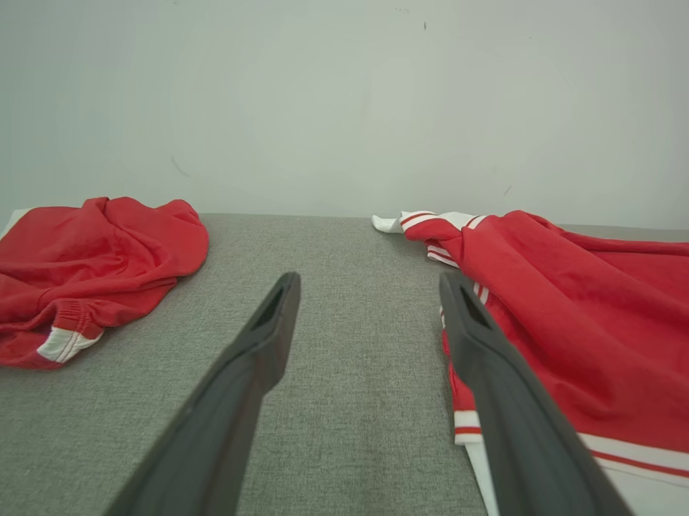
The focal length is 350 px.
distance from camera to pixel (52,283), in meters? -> Estimated at 0.301 meters.
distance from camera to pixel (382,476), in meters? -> Estimated at 0.171 meters.
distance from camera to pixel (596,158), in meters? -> Estimated at 0.587 meters.
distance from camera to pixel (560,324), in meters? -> Estimated at 0.220 meters.
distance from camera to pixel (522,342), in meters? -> Estimated at 0.234 meters.
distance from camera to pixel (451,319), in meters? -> Estimated at 0.094 meters.
